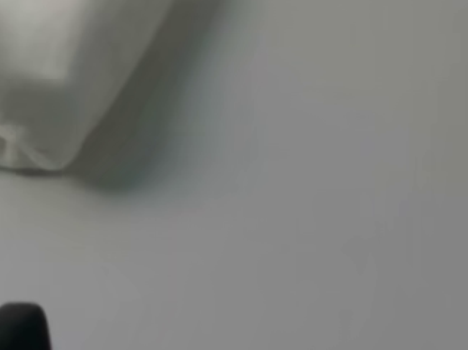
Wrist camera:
- fingers to the towel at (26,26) forward along the gripper's axis (centimetres): 36
- the towel lateral offset from jaws (centimetres; positive means right): -17
